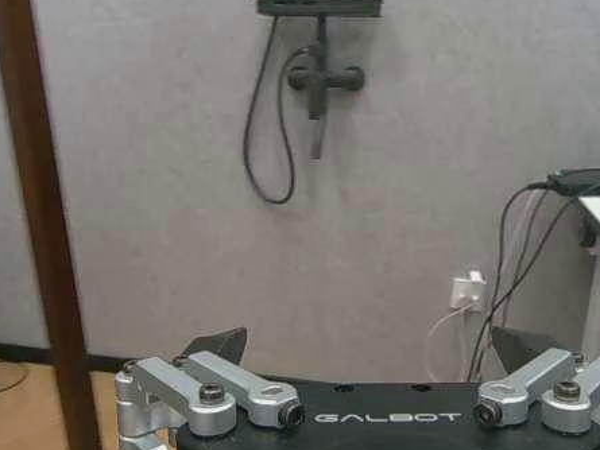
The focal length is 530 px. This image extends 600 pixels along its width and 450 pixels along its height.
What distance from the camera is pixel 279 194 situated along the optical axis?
144.5 centimetres

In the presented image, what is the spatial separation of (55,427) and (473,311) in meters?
1.198

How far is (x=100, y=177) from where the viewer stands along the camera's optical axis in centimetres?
156.5

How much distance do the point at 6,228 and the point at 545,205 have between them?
5.165 feet

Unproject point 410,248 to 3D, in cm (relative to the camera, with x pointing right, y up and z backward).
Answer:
(29.6, -6.3, -139.9)

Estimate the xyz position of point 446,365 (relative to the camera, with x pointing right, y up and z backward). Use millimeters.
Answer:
(418, -400, -1480)

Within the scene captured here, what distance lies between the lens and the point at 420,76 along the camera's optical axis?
1.259m

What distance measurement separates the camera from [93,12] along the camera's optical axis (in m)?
1.421

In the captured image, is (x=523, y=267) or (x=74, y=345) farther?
(x=523, y=267)

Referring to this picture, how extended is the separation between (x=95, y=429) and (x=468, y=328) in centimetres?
98.0

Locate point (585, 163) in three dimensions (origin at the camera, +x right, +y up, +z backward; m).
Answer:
(0.689, 0.148, -1.219)

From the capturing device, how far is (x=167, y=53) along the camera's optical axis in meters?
1.403

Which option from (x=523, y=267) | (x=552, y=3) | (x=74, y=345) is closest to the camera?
(x=74, y=345)

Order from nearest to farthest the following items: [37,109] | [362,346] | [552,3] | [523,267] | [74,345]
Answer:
[37,109] < [74,345] < [552,3] < [523,267] < [362,346]

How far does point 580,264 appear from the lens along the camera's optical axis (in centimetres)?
128.1

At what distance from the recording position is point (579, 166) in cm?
122.4

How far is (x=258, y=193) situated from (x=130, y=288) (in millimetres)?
531

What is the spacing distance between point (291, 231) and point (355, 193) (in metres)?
0.210

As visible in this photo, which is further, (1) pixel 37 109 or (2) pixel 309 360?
(2) pixel 309 360

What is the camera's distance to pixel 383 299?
1464 millimetres

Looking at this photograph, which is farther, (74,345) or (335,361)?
(335,361)

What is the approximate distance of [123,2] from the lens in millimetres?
1391

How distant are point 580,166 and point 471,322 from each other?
49.8 centimetres
